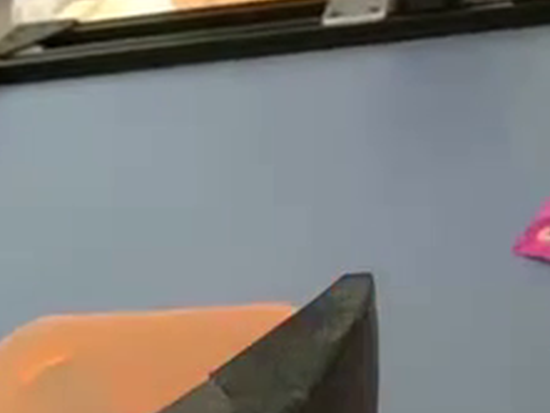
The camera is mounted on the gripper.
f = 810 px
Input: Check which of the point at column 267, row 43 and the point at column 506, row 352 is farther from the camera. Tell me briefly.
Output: Farther: the point at column 267, row 43
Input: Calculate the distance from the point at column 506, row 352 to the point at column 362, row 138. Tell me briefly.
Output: Approximately 20.7cm.
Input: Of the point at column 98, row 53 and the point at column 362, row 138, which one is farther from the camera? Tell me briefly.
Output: The point at column 98, row 53.
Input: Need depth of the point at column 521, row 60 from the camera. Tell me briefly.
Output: Somewhere near 54.2cm.
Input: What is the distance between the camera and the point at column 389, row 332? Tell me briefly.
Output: 37.2cm, roughly.
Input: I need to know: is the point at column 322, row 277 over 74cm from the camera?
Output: no
